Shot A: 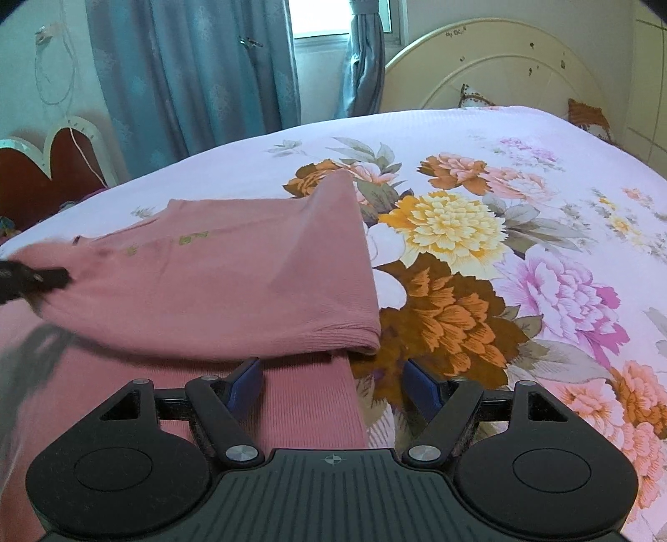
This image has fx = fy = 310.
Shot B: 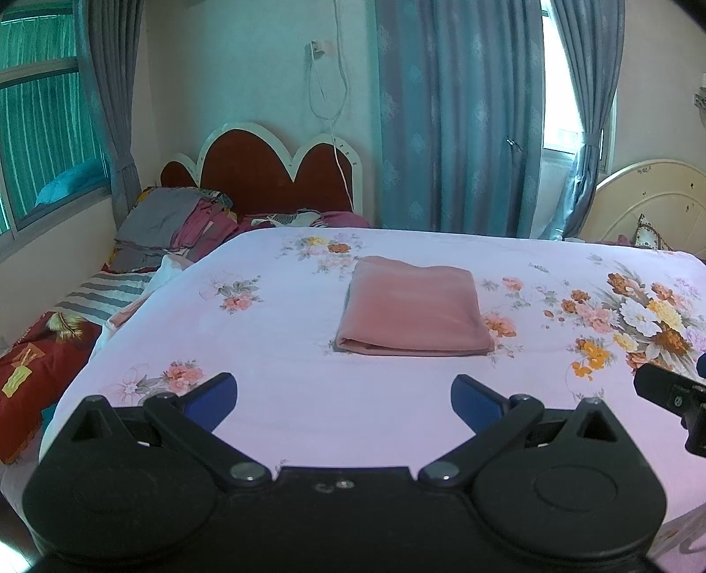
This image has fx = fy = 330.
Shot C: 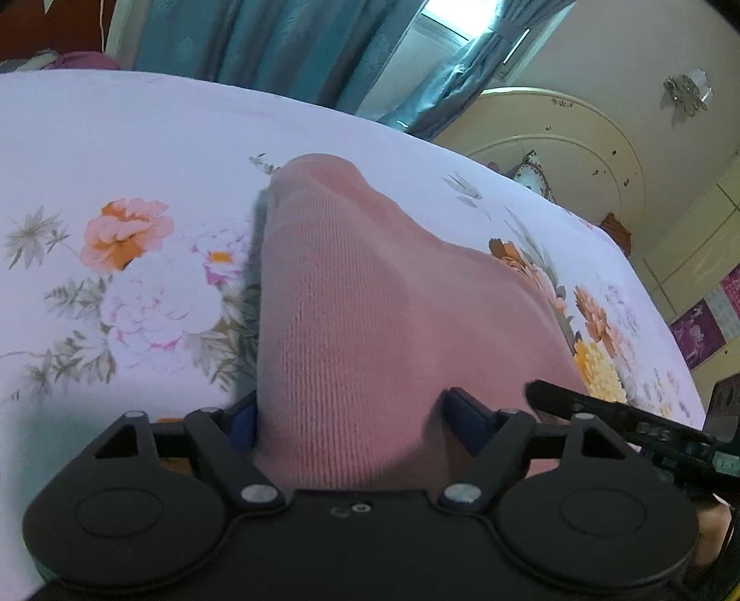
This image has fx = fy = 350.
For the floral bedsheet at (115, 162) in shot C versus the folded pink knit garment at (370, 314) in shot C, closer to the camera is the folded pink knit garment.
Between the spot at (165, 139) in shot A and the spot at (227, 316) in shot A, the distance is 130 cm.
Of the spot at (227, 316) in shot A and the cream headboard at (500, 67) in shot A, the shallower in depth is the spot at (227, 316) in shot A.
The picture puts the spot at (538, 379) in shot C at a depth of 19 cm.
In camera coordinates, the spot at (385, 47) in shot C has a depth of 86 cm.
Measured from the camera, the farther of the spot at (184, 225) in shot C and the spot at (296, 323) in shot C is the spot at (184, 225) in shot C.
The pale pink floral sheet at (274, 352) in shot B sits 51 cm from the camera.
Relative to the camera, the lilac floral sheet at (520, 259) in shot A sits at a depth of 22 cm.
